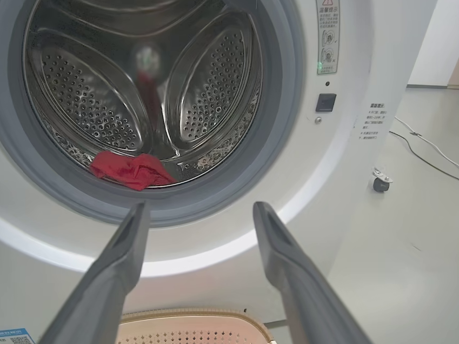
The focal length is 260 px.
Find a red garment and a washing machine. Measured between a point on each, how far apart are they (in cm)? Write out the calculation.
Red garment: at (139, 172), depth ~ 38.1 cm
Washing machine: at (7, 52), depth ~ 21.0 cm
Gap across the image ~ 12.7 cm
Depth gap = 38.1 - 21.0 = 17.1 cm
Total distance = sqrt(gap across the image**2 + depth gap**2) = sqrt(12.7**2 + 17.1**2) = 21.3 cm
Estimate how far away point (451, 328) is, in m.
0.515
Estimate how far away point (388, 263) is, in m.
0.662
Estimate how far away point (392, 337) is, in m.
0.494
